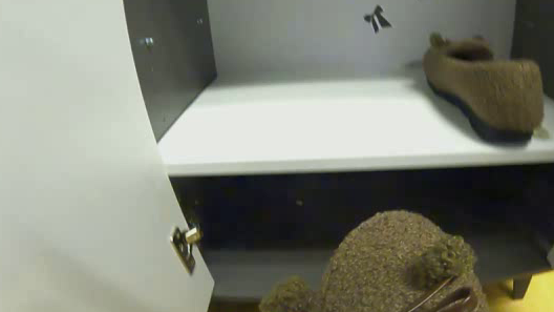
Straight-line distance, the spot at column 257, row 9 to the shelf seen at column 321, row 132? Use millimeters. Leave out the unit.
273
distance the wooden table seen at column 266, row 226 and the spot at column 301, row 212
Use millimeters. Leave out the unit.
not in this picture
